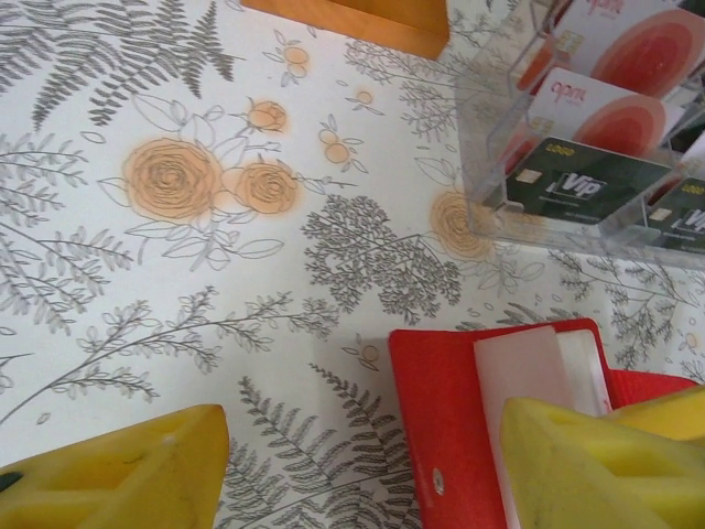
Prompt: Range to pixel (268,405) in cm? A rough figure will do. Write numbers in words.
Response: seventeen centimetres

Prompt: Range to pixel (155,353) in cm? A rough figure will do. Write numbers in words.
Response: sixteen centimetres

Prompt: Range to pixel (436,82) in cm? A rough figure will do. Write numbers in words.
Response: twenty-six centimetres

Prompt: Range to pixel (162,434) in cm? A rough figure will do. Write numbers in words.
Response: eight centimetres

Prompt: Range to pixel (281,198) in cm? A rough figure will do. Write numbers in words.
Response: twenty centimetres

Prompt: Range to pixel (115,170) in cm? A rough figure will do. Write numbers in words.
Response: eighteen centimetres

